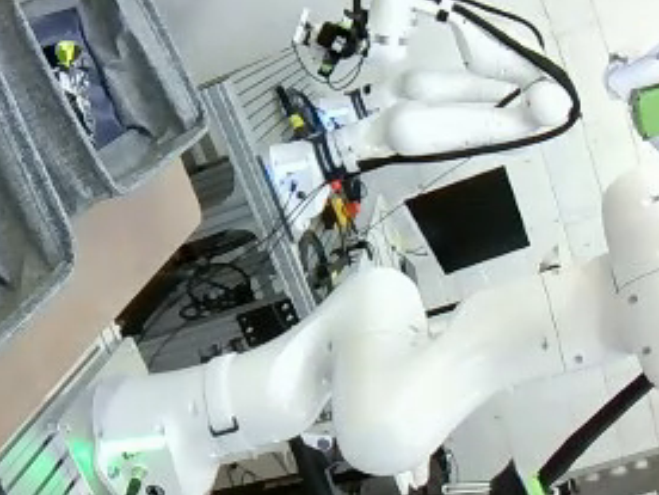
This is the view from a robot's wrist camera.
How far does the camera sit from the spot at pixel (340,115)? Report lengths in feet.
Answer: 7.5
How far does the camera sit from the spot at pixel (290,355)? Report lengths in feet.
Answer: 3.1
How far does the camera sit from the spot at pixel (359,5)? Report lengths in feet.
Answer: 6.0
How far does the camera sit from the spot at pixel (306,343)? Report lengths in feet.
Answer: 3.1
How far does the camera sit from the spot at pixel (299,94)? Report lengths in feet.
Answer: 7.5
